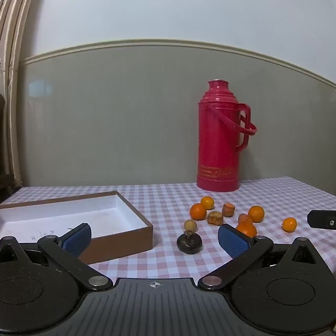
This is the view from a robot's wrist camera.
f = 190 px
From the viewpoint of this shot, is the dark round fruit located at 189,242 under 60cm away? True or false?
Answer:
true
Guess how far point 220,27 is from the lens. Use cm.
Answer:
67cm
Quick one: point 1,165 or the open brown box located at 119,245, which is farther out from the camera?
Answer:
point 1,165
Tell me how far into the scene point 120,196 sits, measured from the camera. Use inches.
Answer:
18in
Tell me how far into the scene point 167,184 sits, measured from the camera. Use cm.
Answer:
75cm
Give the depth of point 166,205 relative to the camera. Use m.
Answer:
0.51m
